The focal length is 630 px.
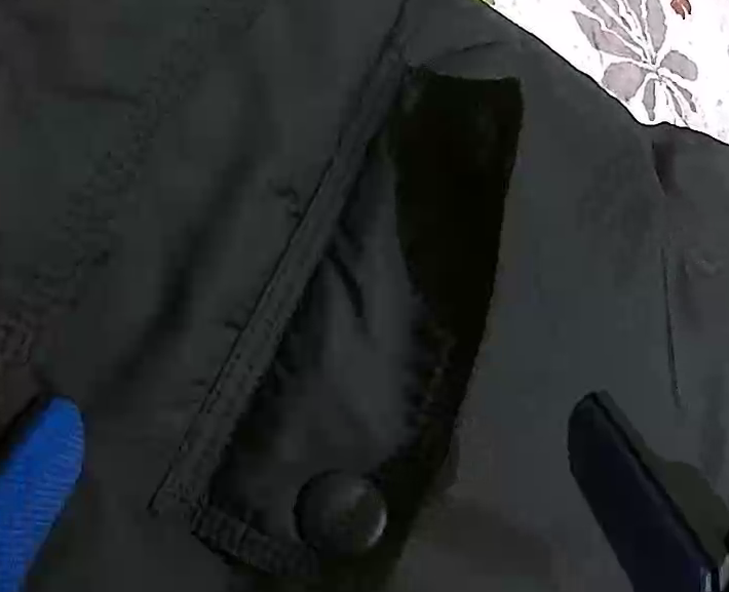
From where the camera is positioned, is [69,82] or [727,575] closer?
[727,575]

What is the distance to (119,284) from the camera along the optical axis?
111mm

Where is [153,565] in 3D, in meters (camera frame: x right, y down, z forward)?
(-0.041, 0.056, 0.115)

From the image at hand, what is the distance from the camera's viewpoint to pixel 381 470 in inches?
5.17

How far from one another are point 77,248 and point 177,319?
24 mm

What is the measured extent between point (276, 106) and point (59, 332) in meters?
0.07

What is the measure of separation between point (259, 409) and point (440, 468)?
41 mm

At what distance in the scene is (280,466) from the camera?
12.7cm

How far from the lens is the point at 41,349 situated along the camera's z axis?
0.331 ft

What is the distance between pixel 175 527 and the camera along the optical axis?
11.8cm

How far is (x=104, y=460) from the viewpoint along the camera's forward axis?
4.38 inches

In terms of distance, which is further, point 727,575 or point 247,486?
point 247,486

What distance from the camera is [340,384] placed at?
132 millimetres

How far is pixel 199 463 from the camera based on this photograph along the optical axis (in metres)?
0.12

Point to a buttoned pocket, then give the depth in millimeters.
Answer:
[343,506], 127 millimeters

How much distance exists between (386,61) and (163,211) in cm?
7.0

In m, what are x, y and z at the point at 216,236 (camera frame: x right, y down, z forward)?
(-0.029, -0.012, 0.123)

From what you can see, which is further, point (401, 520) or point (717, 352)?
point (717, 352)
